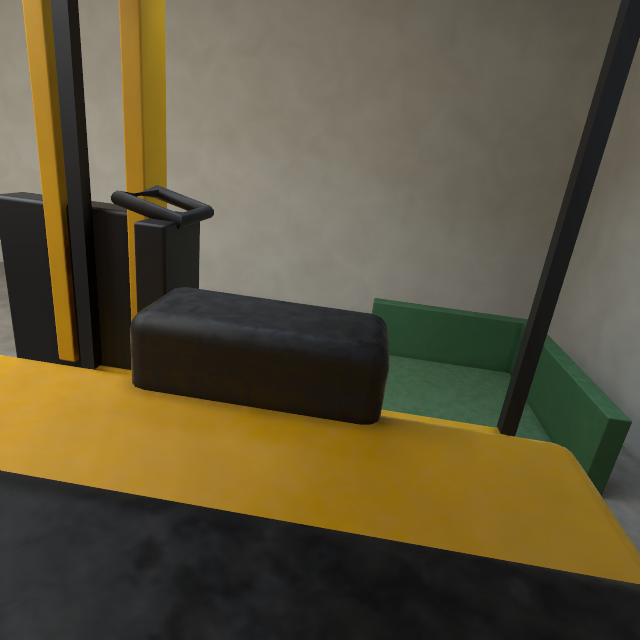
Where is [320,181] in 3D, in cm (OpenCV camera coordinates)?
(0.5, -135.2, 437.7)

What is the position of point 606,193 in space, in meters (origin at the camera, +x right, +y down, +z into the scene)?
(2.281, -1.007, 3.570)

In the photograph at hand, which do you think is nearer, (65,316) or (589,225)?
(65,316)

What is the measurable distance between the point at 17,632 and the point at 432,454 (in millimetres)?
858

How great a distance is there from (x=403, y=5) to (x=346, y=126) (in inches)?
41.40

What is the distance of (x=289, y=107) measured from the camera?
4.18 meters

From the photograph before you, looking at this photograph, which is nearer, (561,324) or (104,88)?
(561,324)

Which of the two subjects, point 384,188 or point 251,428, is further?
point 384,188

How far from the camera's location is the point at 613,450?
229.8 centimetres

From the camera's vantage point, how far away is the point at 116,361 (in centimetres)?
202.9

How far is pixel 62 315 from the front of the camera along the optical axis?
6.385 feet

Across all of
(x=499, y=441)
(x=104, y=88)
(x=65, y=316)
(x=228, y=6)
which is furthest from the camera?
(x=104, y=88)

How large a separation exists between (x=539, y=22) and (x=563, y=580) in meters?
4.61

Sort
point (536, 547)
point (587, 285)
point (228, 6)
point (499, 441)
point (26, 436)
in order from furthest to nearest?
point (228, 6) > point (587, 285) > point (499, 441) > point (26, 436) > point (536, 547)

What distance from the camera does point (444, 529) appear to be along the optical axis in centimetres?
80.7

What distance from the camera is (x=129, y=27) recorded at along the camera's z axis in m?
1.53

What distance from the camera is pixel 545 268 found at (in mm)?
1651

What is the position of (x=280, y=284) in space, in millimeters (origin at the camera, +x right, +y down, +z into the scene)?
(-421, -378, 4781)

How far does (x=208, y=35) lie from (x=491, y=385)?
3.91 meters

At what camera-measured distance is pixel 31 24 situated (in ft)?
5.14

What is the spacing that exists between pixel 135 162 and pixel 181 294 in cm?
75.9

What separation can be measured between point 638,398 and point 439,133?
8.891ft

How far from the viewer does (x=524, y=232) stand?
4.32 meters
